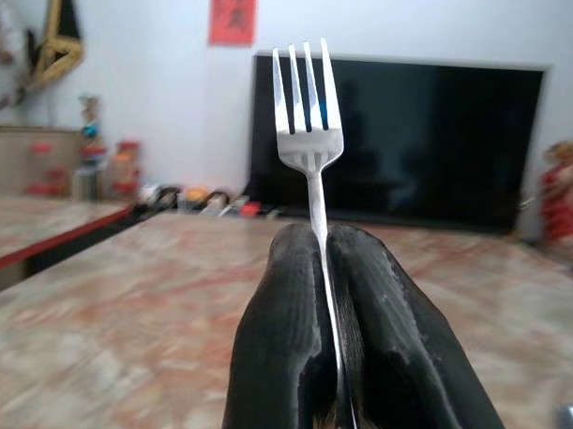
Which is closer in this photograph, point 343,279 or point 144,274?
point 343,279

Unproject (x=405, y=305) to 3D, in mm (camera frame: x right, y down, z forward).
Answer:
(20, 15, 64)

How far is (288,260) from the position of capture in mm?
76

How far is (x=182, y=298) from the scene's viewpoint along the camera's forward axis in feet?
1.554

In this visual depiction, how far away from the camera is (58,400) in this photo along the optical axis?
0.938 ft

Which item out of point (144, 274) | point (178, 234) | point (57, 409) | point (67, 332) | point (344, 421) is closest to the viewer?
point (344, 421)

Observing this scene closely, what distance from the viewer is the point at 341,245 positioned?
0.266 ft

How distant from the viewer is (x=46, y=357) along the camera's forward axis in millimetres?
338

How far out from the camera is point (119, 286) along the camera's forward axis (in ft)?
1.628

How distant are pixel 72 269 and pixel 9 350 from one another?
0.210 meters

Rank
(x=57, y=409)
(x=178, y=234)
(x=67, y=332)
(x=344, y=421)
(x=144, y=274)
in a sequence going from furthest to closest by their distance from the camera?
(x=178, y=234) → (x=144, y=274) → (x=67, y=332) → (x=57, y=409) → (x=344, y=421)

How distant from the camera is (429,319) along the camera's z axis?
62 mm

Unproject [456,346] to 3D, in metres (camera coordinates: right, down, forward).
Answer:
(0.027, 0.021, 0.061)

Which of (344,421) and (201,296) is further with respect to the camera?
(201,296)

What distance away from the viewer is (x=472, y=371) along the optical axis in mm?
59

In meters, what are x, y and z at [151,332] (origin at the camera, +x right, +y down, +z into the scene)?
(-0.141, 0.123, 0.393)

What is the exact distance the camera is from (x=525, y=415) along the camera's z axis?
30.5cm

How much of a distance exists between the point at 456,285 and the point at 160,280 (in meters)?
0.431

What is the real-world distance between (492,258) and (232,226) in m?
0.565

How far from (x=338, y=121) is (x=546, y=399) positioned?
1.134 feet

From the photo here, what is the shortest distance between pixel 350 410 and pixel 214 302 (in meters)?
0.419

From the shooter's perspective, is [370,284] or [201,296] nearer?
[370,284]

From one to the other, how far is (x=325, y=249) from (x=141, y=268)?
1.721 feet
